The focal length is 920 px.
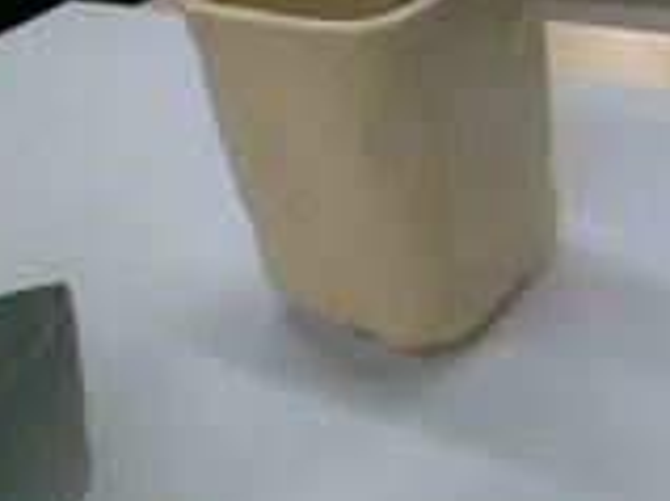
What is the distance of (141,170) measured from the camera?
425 mm

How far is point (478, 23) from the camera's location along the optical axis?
23.4cm

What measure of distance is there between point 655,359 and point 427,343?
6.6 cm

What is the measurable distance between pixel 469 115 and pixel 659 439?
0.325ft

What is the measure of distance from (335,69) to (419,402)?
0.327ft

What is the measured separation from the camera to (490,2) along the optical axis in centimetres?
23.5

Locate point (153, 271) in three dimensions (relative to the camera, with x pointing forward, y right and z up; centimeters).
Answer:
(35.2, -6.6, -0.8)

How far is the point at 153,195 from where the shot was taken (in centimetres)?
40.2

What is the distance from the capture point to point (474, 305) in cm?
26.9

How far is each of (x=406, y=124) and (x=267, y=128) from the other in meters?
0.044

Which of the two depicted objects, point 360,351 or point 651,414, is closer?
point 651,414

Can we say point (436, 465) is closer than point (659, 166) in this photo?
Yes

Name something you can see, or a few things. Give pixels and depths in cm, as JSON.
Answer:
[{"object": "cup", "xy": [381, 128], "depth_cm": 22.9}]

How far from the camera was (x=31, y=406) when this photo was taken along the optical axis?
0.267 ft

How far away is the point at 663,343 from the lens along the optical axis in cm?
26.0

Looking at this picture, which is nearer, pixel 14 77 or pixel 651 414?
pixel 651 414

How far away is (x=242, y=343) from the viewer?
0.305 metres

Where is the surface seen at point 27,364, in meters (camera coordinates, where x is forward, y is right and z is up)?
(0.081, -0.026, -0.010)
